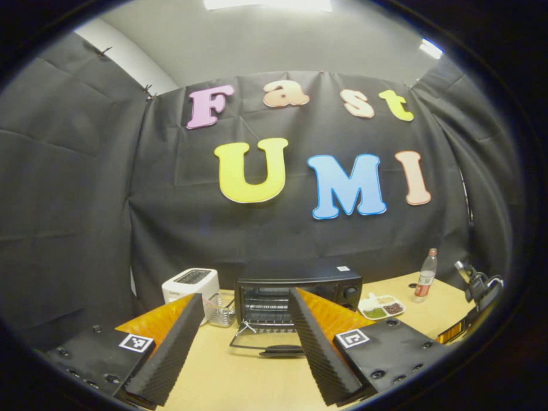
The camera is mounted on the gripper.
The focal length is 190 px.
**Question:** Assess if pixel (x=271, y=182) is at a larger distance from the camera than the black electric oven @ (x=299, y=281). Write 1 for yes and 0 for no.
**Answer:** 1

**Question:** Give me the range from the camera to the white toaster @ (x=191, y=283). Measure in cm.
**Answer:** ~49.5 centimeters

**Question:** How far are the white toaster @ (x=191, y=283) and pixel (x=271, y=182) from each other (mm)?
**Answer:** ~555 millimeters

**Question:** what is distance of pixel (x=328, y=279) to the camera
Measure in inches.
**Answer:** ~17.9 inches

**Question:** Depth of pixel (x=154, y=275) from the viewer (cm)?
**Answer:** ~78.8 centimeters

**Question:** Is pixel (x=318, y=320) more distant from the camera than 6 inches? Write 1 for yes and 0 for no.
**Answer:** 0

